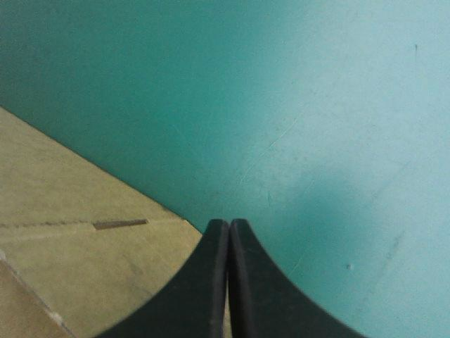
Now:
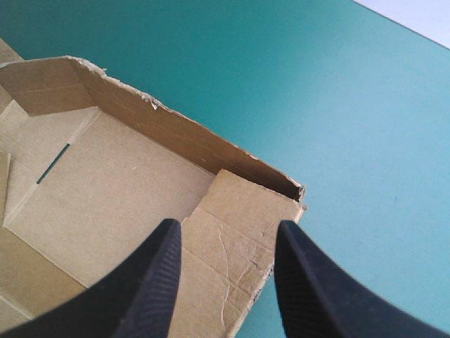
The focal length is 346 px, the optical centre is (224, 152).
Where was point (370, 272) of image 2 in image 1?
[390, 166]
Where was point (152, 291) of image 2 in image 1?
on the gripper
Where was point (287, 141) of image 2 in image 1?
[240, 17]
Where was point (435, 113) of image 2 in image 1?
out of view
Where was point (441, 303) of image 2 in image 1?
out of view
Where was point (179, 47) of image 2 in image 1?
out of view
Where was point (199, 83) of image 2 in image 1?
out of view
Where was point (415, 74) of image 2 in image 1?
out of view
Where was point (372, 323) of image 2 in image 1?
on the gripper
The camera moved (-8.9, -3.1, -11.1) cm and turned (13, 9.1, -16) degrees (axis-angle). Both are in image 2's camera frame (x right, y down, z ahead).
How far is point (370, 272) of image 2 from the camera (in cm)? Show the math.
Match in image 1: (390, 166)
Lens distortion: small
With the camera's turn undone = (390, 166) rotated by (-13, -9.1, 16) degrees = (313, 281)
Disparity in x = 313 - 370 = -57 px
Pixels from centre = 313 - 224 = 89 px
Depth = (focal length · move right - pixels from centre · move ahead) / disparity = (346 · (-8.9) - 89 · (-11.1)) / (-57) = (-3079.4 - (-987.9)) / (-57) = -2091.5 / (-57) = 36.7 cm
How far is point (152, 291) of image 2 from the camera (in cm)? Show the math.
Match in image 1: it moves with the camera, so can't triangulate
Estimated depth ≈ 8.1 cm
